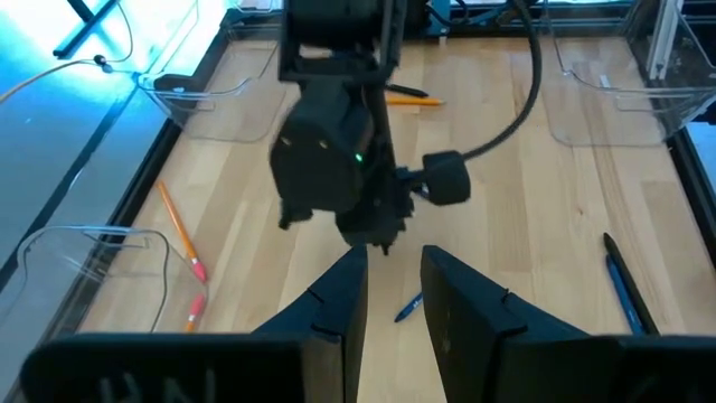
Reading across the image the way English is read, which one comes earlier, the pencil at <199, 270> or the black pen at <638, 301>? The pencil
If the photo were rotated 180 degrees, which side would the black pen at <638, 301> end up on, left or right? Left
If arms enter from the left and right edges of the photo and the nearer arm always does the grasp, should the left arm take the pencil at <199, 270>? Yes
